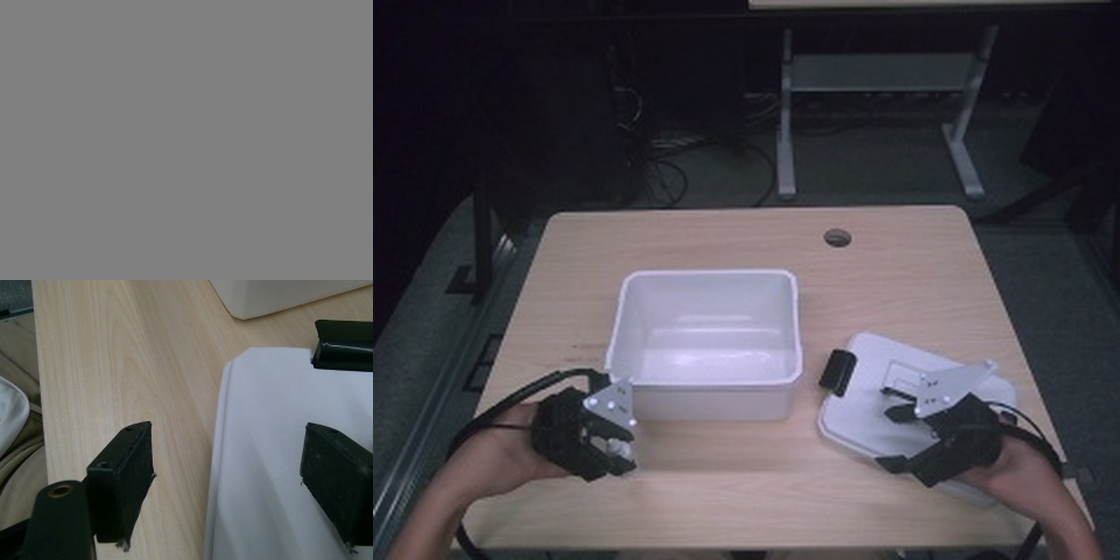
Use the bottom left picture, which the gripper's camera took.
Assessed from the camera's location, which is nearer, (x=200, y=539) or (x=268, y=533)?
(x=268, y=533)

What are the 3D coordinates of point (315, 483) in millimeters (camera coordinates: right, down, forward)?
(47, 23, 88)

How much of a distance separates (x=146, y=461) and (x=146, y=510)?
8.0 cm

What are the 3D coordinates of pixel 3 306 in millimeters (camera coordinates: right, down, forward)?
(-780, -488, 1130)

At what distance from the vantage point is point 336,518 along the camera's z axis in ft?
0.251

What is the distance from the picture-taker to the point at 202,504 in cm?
15.8

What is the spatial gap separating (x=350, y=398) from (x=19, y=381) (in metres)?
0.350

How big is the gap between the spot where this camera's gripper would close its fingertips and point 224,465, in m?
0.031

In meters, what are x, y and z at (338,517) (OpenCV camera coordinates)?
(0.047, 0.030, 0.075)

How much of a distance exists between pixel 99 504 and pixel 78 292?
24.4 centimetres

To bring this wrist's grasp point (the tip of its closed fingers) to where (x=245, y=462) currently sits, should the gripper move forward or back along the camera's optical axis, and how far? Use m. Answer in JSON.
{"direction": "forward", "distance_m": 0.025}

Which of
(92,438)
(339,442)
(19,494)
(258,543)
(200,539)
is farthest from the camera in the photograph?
(19,494)

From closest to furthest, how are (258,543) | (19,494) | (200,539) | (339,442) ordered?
(339,442) < (258,543) < (200,539) < (19,494)

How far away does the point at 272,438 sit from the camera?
140 millimetres

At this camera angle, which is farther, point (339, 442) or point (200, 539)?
point (200, 539)

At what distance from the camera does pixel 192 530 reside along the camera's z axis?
0.500 ft

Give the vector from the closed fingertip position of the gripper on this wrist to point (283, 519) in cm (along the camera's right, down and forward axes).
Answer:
(3.3, 4.1, 1.1)

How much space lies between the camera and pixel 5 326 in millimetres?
346

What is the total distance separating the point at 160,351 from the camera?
211 mm

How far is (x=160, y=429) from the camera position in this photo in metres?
0.182

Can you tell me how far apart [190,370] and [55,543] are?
0.164 m

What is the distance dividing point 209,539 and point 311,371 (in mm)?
117

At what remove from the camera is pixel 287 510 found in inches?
4.88

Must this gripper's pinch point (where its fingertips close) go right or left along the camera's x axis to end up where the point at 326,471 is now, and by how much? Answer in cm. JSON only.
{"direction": "right", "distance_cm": 3.1}

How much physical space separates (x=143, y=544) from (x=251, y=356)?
0.443 feet

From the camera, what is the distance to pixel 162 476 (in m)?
0.168
